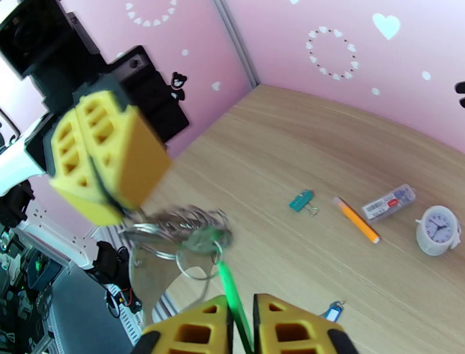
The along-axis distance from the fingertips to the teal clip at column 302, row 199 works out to 14.9 in.
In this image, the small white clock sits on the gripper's right.
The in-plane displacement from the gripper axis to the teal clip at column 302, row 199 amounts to 5.1 in right and 7.0 in down.
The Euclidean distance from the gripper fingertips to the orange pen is 16.4 in.
